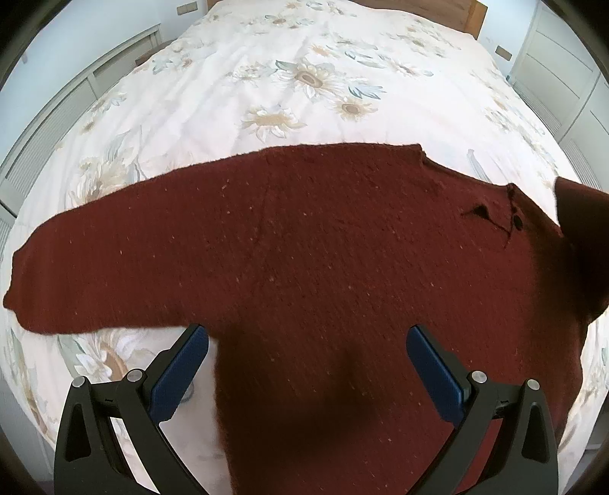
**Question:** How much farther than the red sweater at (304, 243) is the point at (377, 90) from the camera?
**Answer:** 12.4 cm

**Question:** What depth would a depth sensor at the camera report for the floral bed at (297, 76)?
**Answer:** 31.5 cm

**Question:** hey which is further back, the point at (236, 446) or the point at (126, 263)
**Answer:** the point at (126, 263)

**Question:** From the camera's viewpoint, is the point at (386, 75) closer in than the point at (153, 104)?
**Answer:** no

